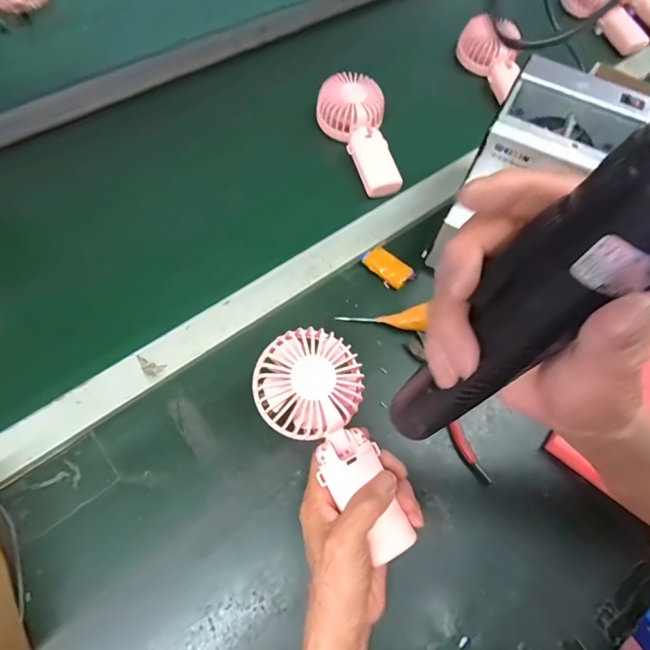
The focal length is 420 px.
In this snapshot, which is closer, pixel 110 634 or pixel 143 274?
pixel 110 634

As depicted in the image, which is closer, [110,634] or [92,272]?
[110,634]

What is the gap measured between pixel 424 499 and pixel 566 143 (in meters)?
0.331

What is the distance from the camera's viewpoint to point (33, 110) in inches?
24.77

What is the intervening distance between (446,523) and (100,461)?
0.304 metres

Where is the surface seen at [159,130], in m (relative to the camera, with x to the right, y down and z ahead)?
(-0.294, -0.345, 0.742)

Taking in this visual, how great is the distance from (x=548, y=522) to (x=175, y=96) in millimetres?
830

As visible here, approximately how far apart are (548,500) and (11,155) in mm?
824

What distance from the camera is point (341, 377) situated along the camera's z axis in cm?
32.8

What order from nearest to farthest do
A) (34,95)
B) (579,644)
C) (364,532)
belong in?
(364,532)
(579,644)
(34,95)

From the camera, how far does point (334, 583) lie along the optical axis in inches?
10.89

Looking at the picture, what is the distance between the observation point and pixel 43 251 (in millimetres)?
683

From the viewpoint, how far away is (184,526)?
1.141 feet

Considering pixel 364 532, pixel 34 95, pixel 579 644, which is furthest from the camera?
pixel 34 95

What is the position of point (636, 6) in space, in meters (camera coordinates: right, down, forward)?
(0.518, -0.530, 0.693)

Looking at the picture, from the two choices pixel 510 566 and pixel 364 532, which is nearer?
pixel 364 532

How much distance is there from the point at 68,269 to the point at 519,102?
2.335 ft

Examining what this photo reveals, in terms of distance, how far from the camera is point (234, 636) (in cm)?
31.5

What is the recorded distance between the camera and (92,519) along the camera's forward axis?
340 mm

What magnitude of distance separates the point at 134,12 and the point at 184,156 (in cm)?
22.9

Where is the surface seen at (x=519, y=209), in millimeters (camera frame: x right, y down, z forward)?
(75, -45, 161)

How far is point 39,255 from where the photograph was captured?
2.222 feet

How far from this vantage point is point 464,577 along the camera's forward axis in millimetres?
343
